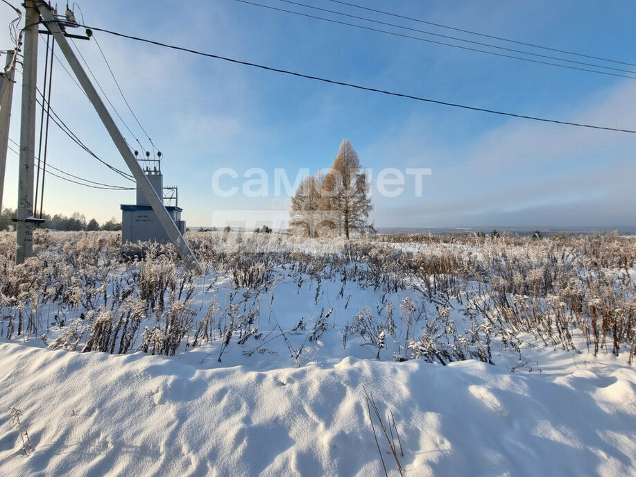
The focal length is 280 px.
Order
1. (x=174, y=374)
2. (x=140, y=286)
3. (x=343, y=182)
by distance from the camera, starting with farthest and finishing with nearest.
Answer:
1. (x=343, y=182)
2. (x=140, y=286)
3. (x=174, y=374)

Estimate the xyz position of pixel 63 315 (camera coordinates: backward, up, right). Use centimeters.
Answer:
(-369, -103, -341)

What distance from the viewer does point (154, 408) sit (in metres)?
1.87

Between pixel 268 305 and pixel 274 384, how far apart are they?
8.01ft

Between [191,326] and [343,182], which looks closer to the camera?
[191,326]

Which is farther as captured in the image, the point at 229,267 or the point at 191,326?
the point at 229,267

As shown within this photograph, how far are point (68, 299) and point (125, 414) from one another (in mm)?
3411

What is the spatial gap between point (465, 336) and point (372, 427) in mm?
1896

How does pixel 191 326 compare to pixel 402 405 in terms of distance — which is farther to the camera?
pixel 191 326

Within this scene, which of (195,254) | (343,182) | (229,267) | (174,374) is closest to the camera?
(174,374)

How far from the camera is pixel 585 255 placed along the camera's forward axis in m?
6.87

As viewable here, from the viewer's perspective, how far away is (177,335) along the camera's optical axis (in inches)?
115

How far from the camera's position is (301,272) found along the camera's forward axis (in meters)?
6.62

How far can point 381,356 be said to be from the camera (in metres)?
3.18

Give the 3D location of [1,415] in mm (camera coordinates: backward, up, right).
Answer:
(-1838, -1183, -2111)

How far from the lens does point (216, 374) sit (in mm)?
2234

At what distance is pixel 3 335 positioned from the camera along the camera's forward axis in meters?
3.10

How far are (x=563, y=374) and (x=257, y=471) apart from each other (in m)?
2.67

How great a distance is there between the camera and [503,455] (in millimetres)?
1604

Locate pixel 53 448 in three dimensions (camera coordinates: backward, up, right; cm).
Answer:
(-162, -124, -155)

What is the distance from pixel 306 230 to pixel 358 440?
21085mm

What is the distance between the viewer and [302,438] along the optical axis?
5.64 ft

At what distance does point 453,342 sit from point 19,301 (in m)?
5.32
